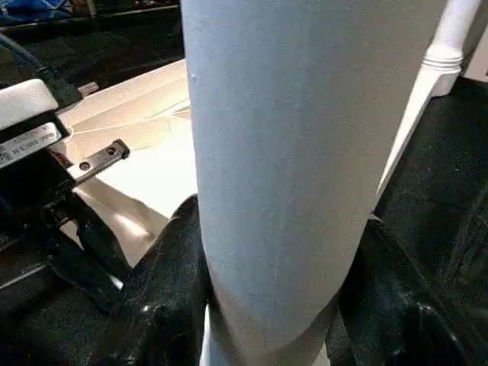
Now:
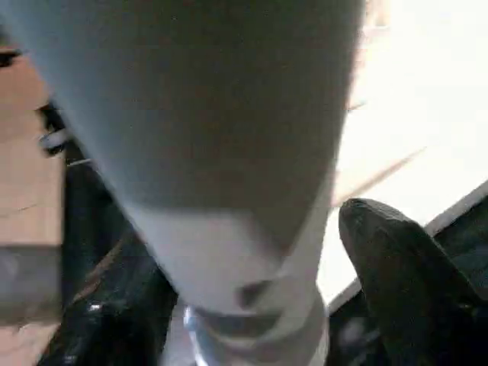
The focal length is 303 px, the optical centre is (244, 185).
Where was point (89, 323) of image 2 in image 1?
on the gripper
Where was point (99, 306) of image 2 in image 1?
on the gripper
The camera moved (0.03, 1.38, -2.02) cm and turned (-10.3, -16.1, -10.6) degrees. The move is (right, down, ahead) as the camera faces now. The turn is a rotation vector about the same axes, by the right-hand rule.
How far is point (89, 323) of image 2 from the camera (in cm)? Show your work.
In image 1: it moves with the camera, so can't triangulate
Depth by eye ≈ 5.3 cm
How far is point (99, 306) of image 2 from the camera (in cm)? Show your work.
In image 1: it moves with the camera, so can't triangulate
Depth by eye ≈ 5.6 cm
